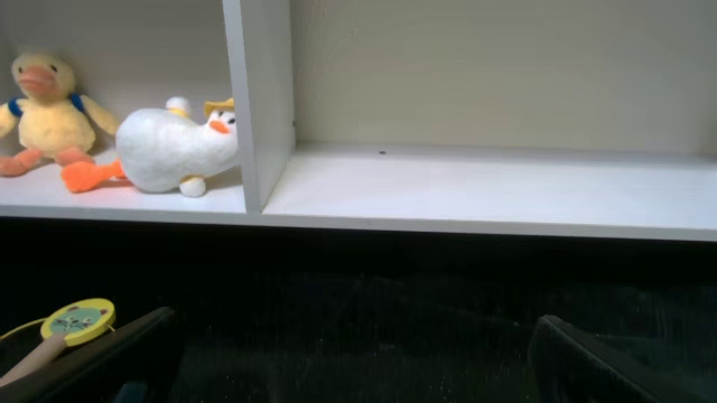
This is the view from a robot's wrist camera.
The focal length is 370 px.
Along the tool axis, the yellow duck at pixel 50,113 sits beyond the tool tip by 29.4 cm.
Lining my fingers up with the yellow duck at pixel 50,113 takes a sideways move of 31.9 cm to the left.
